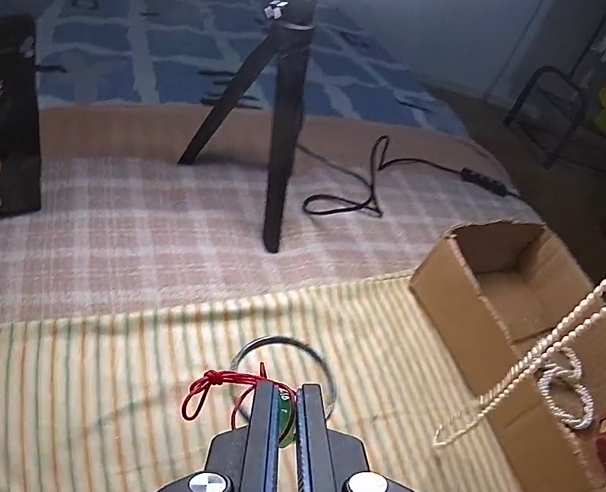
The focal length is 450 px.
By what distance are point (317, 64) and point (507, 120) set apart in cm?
148.9

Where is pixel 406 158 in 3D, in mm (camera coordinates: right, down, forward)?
(127, -108, 539)

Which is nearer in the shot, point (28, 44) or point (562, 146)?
point (28, 44)

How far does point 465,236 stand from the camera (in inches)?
14.17

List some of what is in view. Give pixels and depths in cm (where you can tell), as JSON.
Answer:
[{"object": "thin metal bangle", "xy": [282, 348]}, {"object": "pearl necklace", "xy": [546, 343]}, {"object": "open cardboard box", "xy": [473, 288], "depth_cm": 30.2}, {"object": "green pendant", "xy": [283, 414]}, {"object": "red cord", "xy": [212, 377]}, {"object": "white bead strand", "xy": [571, 398]}]

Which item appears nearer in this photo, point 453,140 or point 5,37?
point 5,37

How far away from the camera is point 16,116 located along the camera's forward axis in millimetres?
256

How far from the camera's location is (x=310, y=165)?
463 millimetres

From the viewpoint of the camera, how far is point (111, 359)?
0.802ft

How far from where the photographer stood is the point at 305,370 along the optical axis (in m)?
0.285

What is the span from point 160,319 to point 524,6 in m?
2.126

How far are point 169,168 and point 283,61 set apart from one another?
0.148m

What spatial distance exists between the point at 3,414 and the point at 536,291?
467mm

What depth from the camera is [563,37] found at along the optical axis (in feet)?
6.023

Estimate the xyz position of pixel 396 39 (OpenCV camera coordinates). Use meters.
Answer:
(0.384, -0.852, 1.691)

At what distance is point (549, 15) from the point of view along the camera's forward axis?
5.652ft

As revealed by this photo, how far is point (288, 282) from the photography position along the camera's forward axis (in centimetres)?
33.8

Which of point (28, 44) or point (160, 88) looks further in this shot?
point (160, 88)
